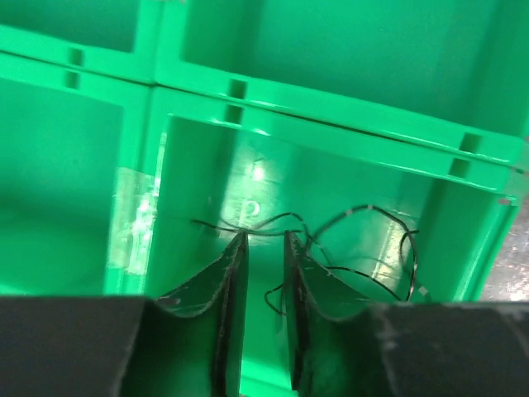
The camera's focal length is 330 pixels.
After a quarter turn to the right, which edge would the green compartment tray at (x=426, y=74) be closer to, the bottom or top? bottom
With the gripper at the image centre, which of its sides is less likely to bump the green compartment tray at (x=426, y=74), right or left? left
